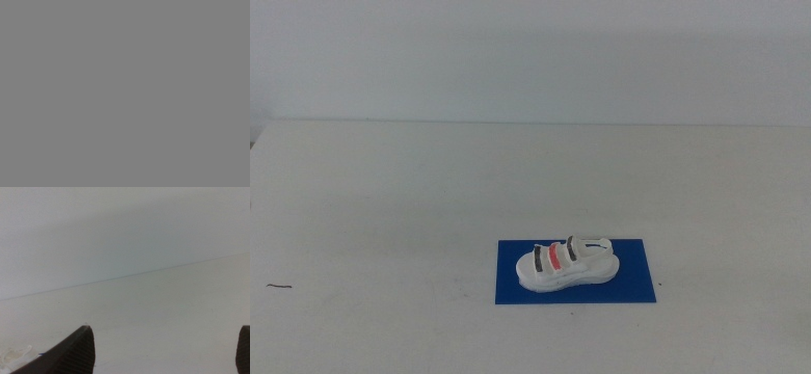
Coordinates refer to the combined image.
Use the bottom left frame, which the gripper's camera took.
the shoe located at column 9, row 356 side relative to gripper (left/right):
Left
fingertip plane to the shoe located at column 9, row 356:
22 centimetres
